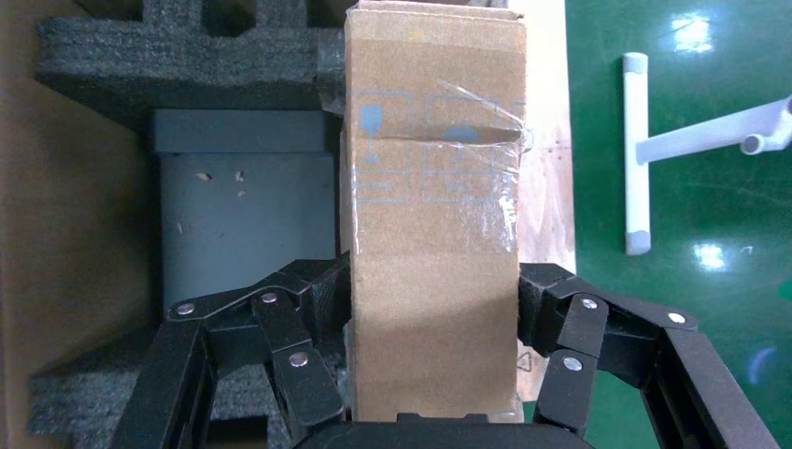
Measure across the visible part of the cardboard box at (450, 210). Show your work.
Physical size ~ 5.0 cm
Opposite edges: (351, 210), (516, 210)
Size in pixels = 516 - 351 = 165 px
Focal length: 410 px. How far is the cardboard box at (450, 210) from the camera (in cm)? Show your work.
Distance from the camera = focal length * physical size / size in pixels = 410 * 5.0 / 165 = 12.4 cm
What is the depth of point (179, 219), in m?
0.428
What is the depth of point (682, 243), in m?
0.427
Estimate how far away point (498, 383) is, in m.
0.128
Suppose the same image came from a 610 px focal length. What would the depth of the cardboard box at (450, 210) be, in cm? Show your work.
Distance from the camera = focal length * physical size / size in pixels = 610 * 5.0 / 165 = 18.5 cm
